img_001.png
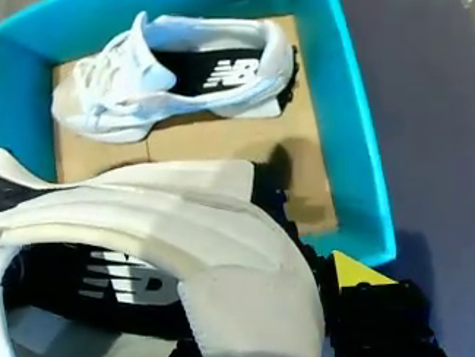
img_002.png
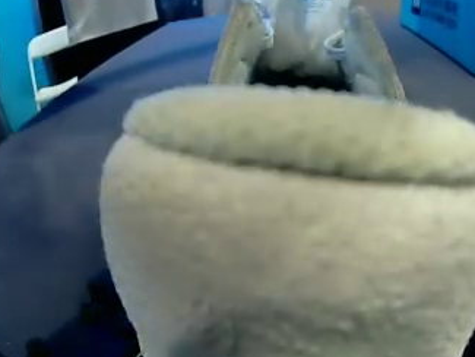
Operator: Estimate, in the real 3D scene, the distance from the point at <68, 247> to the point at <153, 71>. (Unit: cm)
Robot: About 34.9 cm
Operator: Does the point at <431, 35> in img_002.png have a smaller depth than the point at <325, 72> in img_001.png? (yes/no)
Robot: No
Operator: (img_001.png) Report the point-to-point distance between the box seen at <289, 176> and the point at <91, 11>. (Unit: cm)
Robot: About 29.7 cm
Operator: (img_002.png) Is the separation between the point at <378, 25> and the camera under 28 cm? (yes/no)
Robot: No
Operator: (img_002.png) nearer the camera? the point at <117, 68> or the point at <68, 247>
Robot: The point at <68, 247>
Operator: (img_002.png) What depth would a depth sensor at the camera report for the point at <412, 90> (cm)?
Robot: About 29.0 cm
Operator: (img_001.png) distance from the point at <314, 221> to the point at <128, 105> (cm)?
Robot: About 24.4 cm
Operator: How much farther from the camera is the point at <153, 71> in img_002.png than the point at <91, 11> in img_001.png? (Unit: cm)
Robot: 18.7 cm
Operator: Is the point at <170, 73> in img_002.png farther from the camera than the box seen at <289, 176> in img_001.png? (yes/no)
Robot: Yes
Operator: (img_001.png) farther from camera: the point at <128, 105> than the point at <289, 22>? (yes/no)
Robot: No
